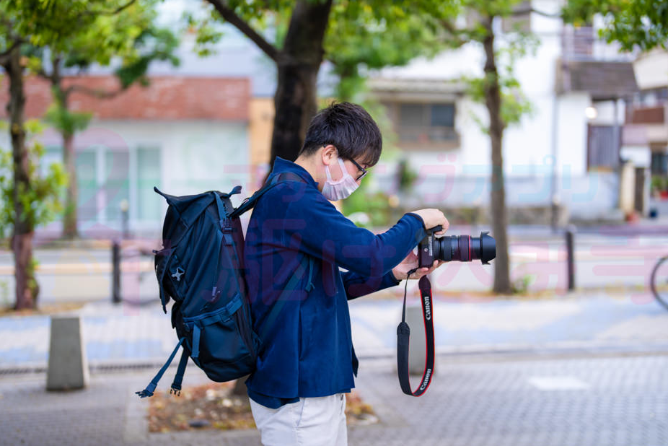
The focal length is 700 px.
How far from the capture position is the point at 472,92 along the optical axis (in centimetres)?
1178

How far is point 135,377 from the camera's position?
680 cm

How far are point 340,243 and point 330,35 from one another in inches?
287

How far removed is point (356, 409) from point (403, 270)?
3.22 metres

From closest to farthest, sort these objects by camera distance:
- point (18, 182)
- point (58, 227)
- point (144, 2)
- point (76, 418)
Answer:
point (76, 418) → point (18, 182) → point (144, 2) → point (58, 227)

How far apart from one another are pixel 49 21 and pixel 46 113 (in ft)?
48.6

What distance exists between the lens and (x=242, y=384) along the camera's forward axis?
19.1 ft

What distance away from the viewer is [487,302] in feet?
35.5

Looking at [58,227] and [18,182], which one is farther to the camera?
[58,227]

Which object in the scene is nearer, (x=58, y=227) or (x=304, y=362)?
(x=304, y=362)

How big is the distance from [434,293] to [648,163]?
118 feet

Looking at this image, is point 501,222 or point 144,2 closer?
point 501,222

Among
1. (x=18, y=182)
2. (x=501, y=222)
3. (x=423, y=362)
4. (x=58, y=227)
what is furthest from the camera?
(x=58, y=227)

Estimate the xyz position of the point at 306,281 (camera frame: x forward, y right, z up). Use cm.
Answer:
(244, -9, -20)

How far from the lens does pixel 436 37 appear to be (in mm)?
13444

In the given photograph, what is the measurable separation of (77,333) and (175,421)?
1.51 m

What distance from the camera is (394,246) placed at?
7.79ft

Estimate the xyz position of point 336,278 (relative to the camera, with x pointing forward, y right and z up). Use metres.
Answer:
(2.58, 0.01, -0.21)

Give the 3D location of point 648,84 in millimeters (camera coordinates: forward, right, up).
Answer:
(35337, 15838, 6984)

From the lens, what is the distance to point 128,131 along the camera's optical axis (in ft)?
79.5

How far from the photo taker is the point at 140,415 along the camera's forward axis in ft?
18.3

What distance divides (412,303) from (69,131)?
571 inches

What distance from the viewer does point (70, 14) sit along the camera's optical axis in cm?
589
